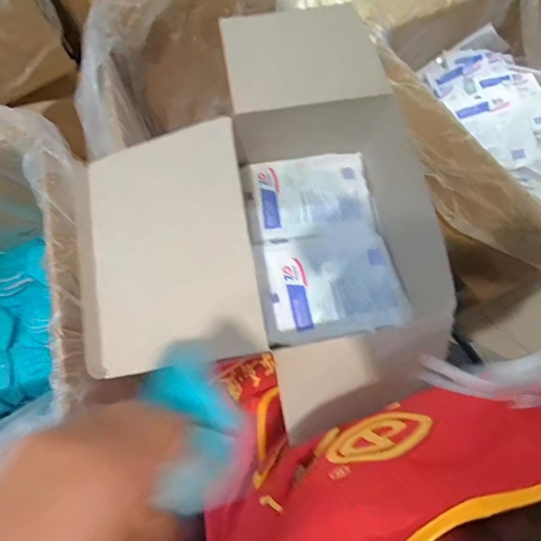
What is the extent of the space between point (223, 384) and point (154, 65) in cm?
82.0

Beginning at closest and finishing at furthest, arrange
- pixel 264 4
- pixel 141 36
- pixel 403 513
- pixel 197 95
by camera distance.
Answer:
pixel 403 513 < pixel 141 36 < pixel 264 4 < pixel 197 95

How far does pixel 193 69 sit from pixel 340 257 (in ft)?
2.30

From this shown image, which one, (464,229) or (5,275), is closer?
(464,229)

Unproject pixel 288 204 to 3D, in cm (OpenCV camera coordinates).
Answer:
(2.5, -9.3, 50.1)

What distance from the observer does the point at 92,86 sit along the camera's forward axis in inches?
27.42

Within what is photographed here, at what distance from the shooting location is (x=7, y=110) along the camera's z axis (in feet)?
2.07

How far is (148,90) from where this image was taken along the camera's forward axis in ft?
3.12

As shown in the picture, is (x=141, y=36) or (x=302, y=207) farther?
(x=141, y=36)

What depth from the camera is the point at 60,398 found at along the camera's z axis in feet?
1.50

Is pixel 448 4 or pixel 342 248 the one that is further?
pixel 448 4

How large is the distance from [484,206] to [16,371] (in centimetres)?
105.0

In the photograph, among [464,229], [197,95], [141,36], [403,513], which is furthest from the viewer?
[197,95]

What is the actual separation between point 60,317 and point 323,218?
39.9 centimetres

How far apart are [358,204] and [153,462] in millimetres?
433

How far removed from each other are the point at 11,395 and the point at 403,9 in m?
1.23

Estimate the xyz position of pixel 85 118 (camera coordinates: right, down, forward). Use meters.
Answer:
(-0.366, -0.301, 0.700)

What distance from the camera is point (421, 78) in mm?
874

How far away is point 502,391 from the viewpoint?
16.0 cm

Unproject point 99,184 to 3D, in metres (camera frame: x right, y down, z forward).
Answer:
(-0.200, -0.100, 0.413)

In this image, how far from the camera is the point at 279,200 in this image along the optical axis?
500mm

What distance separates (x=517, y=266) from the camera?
2.030 ft

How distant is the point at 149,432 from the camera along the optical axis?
170mm
